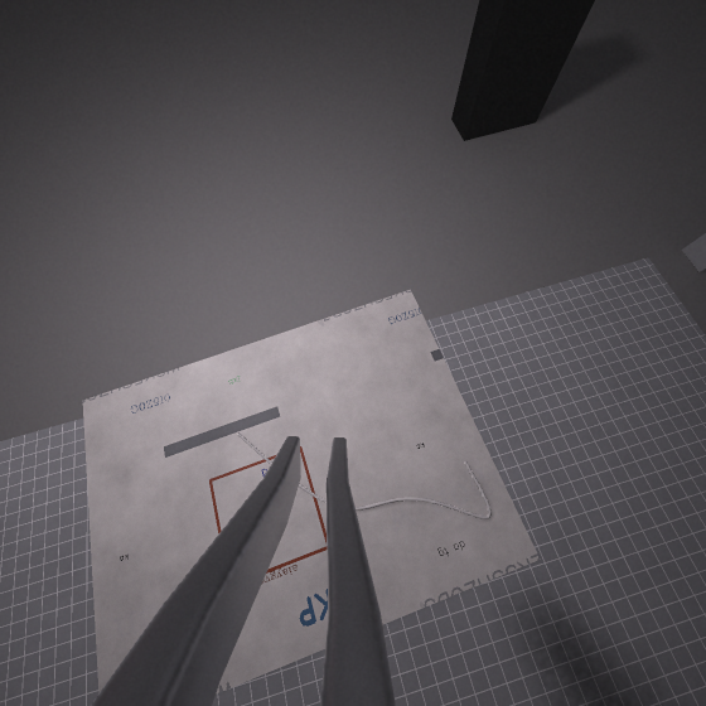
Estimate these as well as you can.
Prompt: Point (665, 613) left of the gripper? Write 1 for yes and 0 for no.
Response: 0

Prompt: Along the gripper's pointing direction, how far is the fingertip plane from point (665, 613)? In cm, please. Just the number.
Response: 13

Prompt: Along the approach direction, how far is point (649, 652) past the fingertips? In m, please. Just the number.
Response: 0.12

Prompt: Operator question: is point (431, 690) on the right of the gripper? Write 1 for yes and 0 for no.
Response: 1

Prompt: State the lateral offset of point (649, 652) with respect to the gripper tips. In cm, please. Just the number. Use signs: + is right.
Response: +30

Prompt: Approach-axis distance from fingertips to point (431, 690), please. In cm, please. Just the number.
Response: 10

